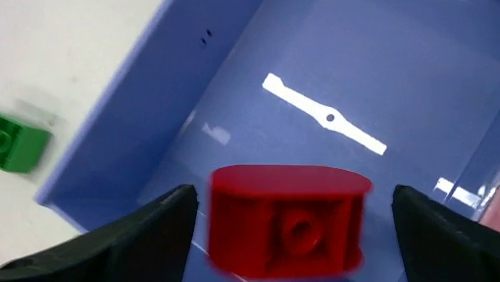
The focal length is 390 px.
Q: Suppose the picture is rotated 270 degrees counterclockwise. Is the blue tray located at [388, 42] then in the top or bottom half?
A: bottom
Q: For the small green brick located at [14, 145] to stay on its side of the gripper but get farther away, must it move left or right in the camera's view?
A: left
Q: Which side of the small green brick located at [14, 145] is its far side from the gripper, right or left, as the camera sees it?
A: left
